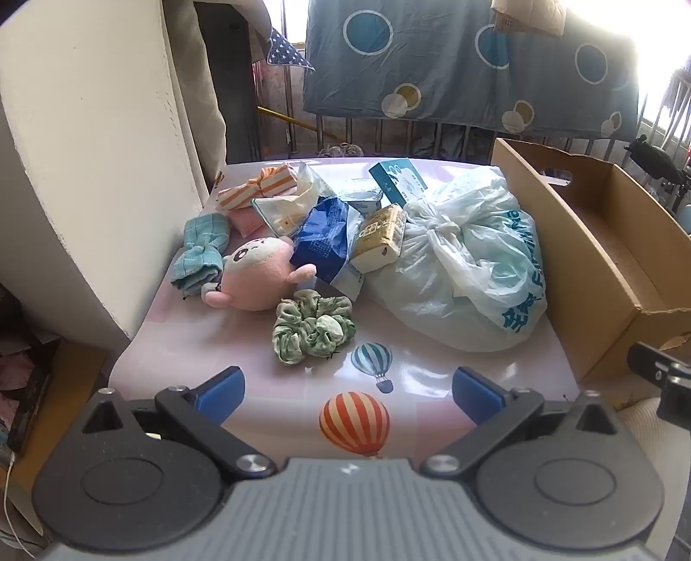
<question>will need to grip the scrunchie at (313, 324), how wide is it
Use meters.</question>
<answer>0.073 m</answer>
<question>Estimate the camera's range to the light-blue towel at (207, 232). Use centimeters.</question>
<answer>41.4 cm</answer>
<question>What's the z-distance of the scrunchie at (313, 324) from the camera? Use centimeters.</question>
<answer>28.9 cm</answer>
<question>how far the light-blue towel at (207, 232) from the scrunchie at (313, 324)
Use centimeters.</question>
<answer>23.7 cm</answer>
